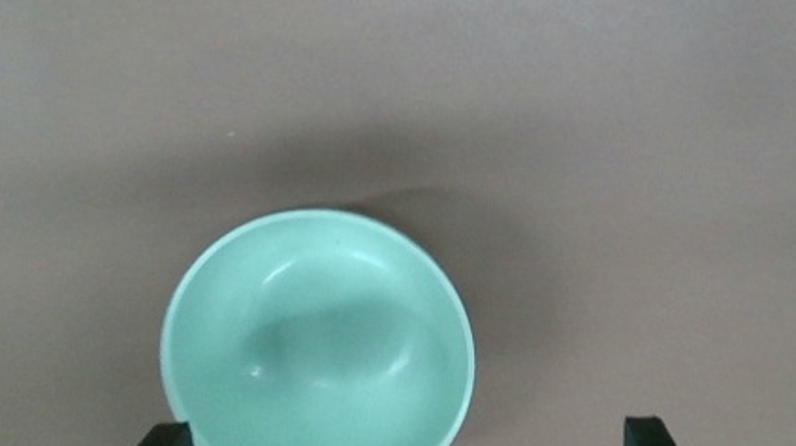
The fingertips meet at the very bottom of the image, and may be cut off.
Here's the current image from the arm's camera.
The approach depth from the fingertips to the green bowl at x=317, y=345 is about 185 millimeters.
The left/right gap between the gripper fingers and the green bowl at x=317, y=345 measures 56 millimeters left.
